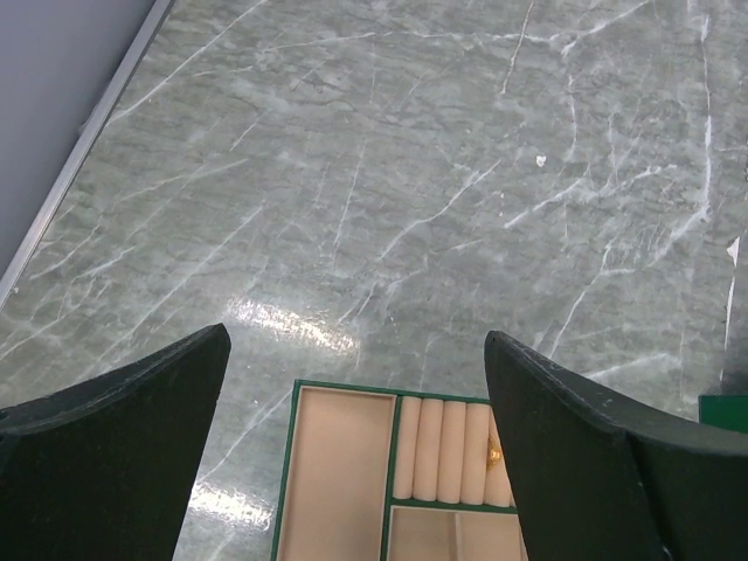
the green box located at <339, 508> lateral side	Left
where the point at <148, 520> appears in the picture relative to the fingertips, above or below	Below
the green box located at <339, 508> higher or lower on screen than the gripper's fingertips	Lower
